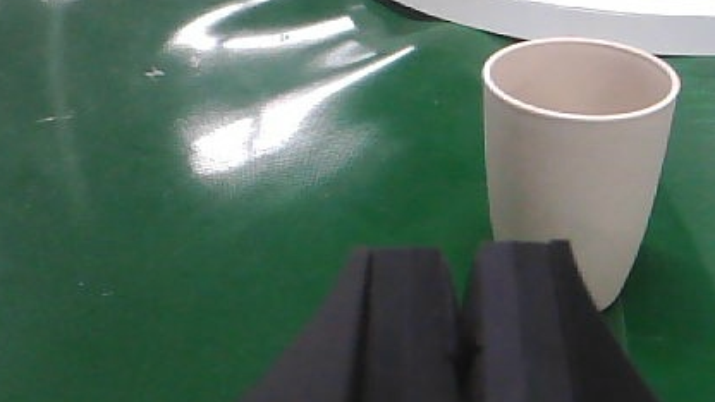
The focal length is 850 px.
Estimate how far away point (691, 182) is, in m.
0.455
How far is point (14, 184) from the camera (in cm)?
43.9
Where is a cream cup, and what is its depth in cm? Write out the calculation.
Position in the image: (581, 162)
Edges: (486, 148), (657, 186)
Size in the image = √((657 − 486)² + (186 − 148)²) = 175 px
Actual size ≈ 7.0 cm
Distance = focal length × actual size ÷ size in the image = 850 × 7.0 ÷ 175 = 34.0 cm
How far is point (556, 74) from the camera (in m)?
0.374
